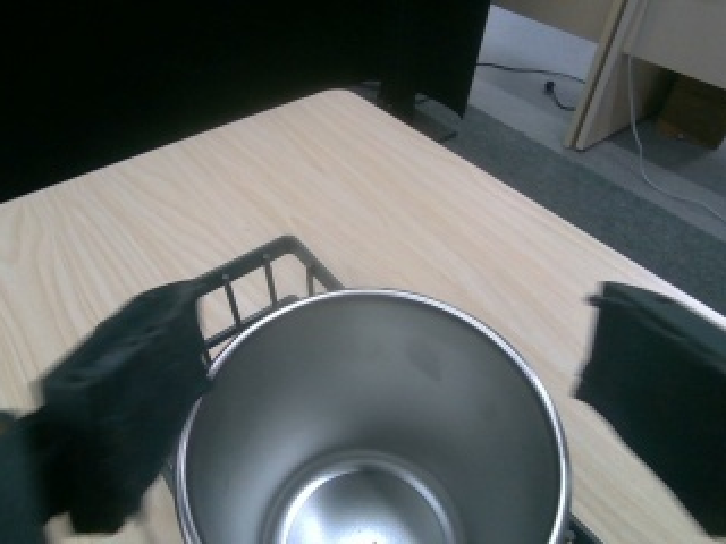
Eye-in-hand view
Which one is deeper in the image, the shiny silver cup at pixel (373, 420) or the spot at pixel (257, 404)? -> shiny silver cup at pixel (373, 420)
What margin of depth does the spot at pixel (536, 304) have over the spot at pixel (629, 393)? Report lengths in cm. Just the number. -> 25.1
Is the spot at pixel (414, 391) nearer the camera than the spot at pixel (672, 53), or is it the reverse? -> spot at pixel (414, 391)
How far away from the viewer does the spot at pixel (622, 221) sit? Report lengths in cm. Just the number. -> 138.7
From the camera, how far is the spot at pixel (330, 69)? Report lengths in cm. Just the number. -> 106.4
